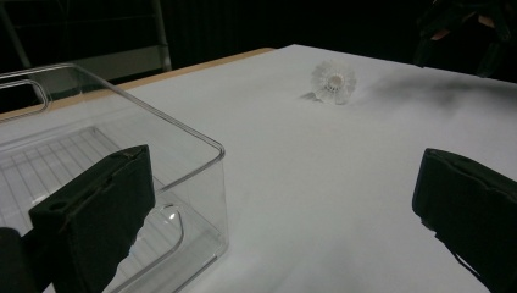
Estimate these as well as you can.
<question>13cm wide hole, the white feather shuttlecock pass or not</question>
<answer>Yep</answer>
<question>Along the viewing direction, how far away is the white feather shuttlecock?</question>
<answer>39.2cm</answer>
